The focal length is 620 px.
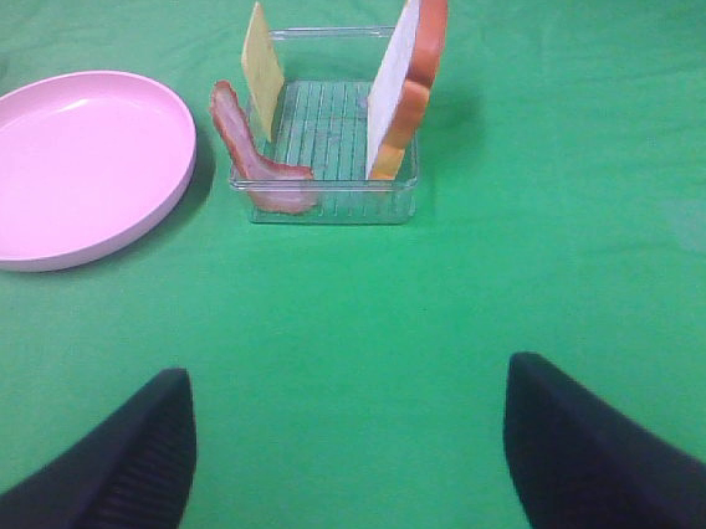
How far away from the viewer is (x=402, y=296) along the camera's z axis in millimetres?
418

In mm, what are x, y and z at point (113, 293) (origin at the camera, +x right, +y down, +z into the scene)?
(-166, 20, 429)

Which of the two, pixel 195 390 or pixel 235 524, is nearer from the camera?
pixel 235 524

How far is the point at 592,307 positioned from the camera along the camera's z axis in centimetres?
40.7

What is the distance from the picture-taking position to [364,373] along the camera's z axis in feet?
1.262

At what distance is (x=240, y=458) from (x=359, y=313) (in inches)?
4.62

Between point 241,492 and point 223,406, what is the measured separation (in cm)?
5.3

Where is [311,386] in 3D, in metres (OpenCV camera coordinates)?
(-0.025, 0.074, 0.380)

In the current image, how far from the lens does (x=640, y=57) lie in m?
0.567

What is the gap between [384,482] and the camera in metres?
0.344

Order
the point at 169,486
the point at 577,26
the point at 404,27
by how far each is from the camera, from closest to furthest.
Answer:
the point at 169,486, the point at 404,27, the point at 577,26

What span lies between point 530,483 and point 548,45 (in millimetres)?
554

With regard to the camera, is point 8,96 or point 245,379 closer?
point 245,379

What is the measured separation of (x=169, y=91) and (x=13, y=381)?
0.838ft

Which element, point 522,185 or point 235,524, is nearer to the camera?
point 235,524

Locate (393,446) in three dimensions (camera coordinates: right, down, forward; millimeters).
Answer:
(23, 103, 356)

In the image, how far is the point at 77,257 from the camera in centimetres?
42.3

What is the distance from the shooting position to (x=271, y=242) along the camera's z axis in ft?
1.481

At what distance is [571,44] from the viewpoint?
58.4cm

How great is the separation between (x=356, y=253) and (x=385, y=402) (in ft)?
0.377

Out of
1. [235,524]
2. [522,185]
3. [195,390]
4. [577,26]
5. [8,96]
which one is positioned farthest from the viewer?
[577,26]

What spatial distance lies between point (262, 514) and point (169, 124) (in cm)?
32.3

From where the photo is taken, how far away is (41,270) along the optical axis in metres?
0.426
